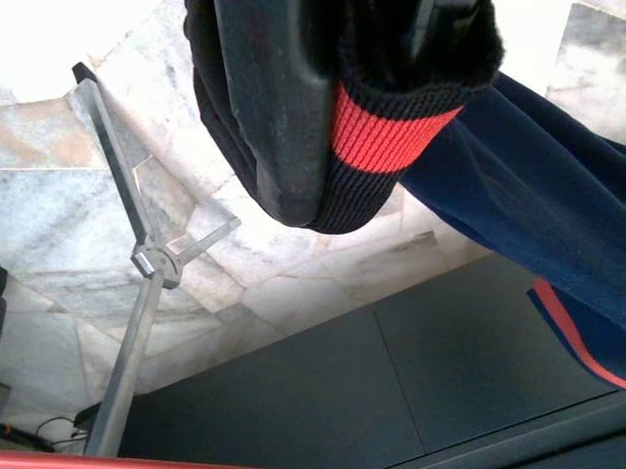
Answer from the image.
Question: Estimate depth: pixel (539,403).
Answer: 59.8 cm.

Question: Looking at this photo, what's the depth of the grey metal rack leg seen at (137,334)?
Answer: 46.7 cm.

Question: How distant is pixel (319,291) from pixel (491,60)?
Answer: 108.4 cm.

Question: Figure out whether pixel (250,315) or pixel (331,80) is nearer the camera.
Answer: Pixel (331,80).

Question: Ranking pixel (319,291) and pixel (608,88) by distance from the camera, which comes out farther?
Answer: Pixel (319,291).

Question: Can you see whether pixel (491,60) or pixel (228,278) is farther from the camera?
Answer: Pixel (228,278).

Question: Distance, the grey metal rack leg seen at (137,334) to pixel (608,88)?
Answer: 103.9 cm.

